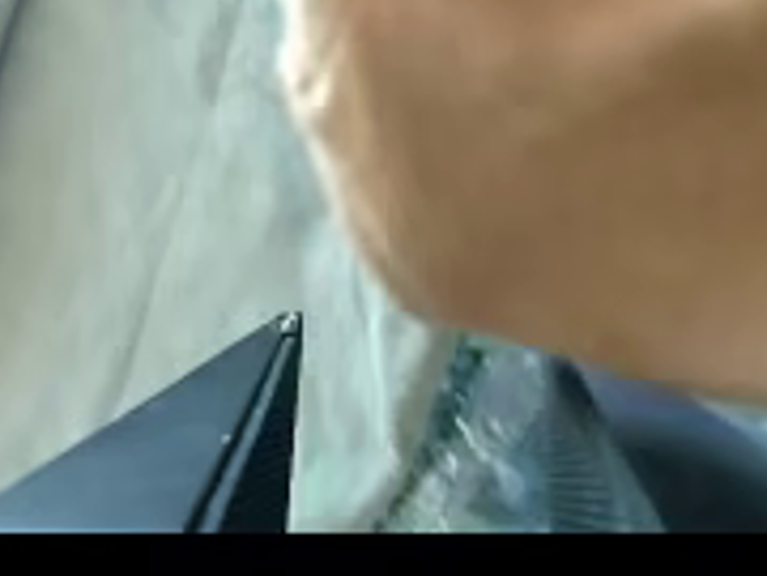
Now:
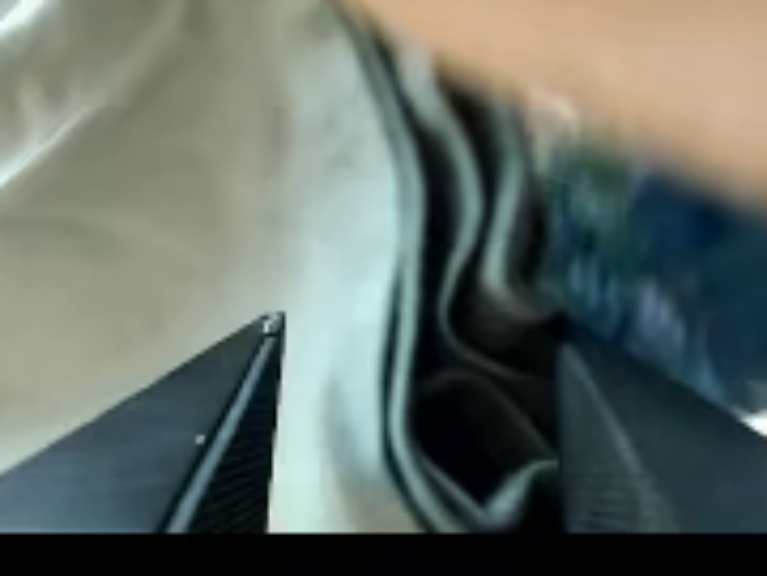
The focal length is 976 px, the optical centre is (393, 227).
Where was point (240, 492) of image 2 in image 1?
on the gripper
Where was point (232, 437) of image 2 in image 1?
on the gripper
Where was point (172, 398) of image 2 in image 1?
on the gripper
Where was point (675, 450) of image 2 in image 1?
on the gripper
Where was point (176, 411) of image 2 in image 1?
on the gripper
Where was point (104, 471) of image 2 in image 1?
on the gripper
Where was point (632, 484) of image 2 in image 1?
on the gripper
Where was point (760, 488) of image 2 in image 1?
on the gripper
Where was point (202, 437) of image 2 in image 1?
on the gripper
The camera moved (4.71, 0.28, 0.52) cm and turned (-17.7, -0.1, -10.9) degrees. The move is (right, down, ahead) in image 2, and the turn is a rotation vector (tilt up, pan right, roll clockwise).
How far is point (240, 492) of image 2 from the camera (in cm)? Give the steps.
Same point in image 1: it moves with the camera, so can't triangulate
Estimated depth ~ 14.1 cm
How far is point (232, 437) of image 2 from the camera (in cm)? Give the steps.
Same point in image 1: it moves with the camera, so can't triangulate
Estimated depth ~ 13.2 cm
